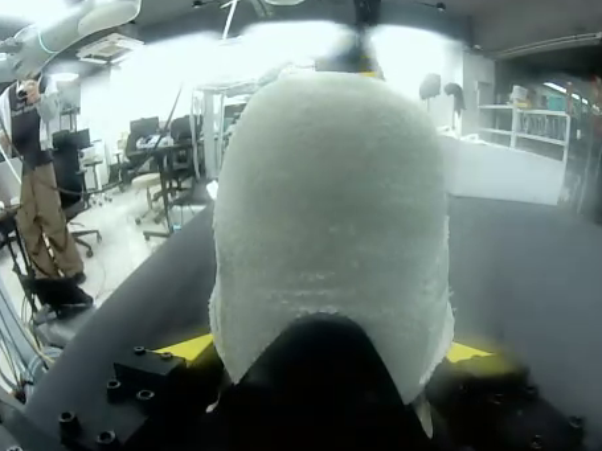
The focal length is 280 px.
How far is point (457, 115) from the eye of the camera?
408.1 cm

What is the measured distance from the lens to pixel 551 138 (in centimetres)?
228.2

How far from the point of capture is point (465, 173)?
0.418 meters

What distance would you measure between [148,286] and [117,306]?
3.2 centimetres

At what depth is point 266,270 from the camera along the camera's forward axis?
0.069 meters

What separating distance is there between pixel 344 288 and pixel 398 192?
1.07 inches

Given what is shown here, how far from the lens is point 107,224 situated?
260.6 centimetres

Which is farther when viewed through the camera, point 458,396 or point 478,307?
point 478,307

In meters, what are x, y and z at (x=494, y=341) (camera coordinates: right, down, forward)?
(0.111, 0.067, 0.123)

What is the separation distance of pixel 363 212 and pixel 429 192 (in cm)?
2.0

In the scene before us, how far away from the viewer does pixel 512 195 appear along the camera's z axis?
42.1cm

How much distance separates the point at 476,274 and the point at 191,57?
495.8cm

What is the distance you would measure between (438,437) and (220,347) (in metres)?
0.090

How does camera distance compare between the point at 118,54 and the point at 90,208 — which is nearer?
the point at 90,208

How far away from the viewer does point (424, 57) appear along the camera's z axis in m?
3.902

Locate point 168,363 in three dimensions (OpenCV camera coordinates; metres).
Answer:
(-0.041, 0.041, 0.070)

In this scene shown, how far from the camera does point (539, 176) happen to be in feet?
1.322

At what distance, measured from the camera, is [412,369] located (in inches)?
2.69

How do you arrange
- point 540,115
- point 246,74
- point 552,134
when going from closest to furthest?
point 246,74
point 552,134
point 540,115

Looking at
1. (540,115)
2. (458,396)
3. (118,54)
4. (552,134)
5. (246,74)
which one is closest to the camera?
(458,396)

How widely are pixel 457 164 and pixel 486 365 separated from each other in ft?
1.439

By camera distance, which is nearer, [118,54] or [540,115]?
[540,115]

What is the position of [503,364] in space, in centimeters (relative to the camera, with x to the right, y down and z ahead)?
(6.3, 4.4, 6.3)
